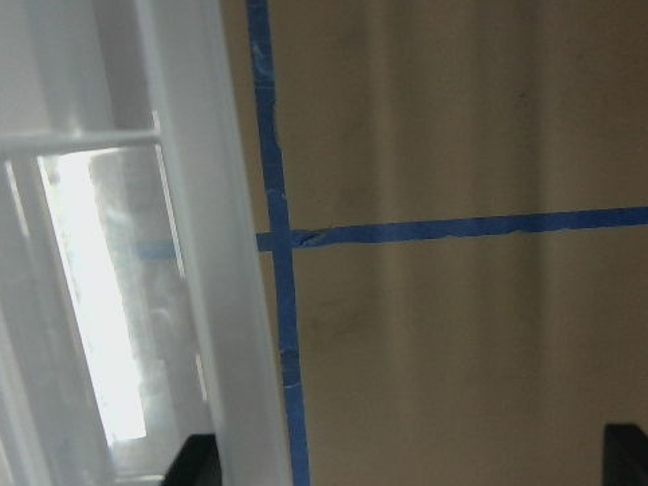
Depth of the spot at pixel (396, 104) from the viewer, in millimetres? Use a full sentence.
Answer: The spot at pixel (396, 104) lies at roughly 295 mm from the camera.
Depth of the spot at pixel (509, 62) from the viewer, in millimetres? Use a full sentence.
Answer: The spot at pixel (509, 62) lies at roughly 289 mm from the camera.
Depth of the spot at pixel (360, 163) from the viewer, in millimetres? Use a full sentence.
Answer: The spot at pixel (360, 163) lies at roughly 305 mm from the camera.
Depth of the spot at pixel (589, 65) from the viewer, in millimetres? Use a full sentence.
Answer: The spot at pixel (589, 65) lies at roughly 289 mm from the camera.
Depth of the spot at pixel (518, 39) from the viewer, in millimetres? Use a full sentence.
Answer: The spot at pixel (518, 39) lies at roughly 285 mm from the camera.
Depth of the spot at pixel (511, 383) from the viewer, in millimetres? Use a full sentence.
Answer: The spot at pixel (511, 383) lies at roughly 345 mm from the camera.
